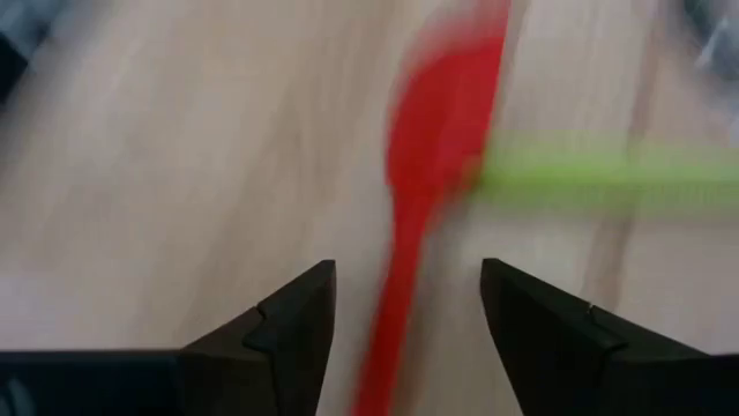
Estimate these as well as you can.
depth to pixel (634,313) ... 10.9 centimetres
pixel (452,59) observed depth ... 14.1 centimetres
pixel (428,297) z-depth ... 11.7 centimetres
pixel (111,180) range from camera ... 14.2 centimetres
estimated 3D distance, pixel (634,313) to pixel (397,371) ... 7.2 centimetres
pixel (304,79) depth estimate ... 14.6 centimetres
